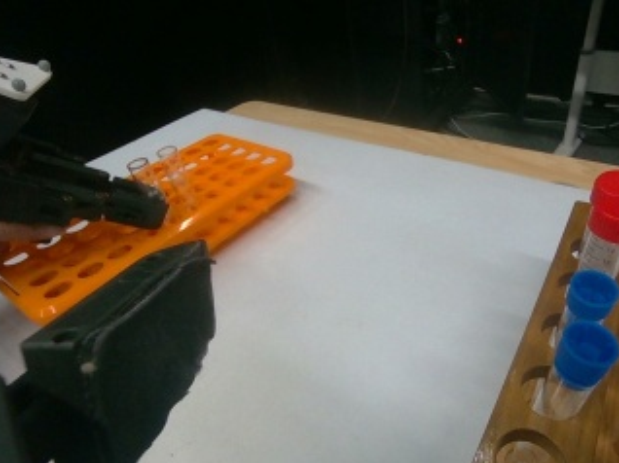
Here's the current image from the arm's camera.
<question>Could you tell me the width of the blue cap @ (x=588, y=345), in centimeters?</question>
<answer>Best guess: 2.0 centimeters.</answer>
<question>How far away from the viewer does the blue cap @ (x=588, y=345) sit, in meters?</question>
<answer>Roughly 0.129 meters.</answer>
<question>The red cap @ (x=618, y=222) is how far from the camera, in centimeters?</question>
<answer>Close to 16.3 centimeters.</answer>
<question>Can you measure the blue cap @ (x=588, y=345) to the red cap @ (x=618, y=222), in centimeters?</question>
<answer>It's about 5.8 centimeters.</answer>
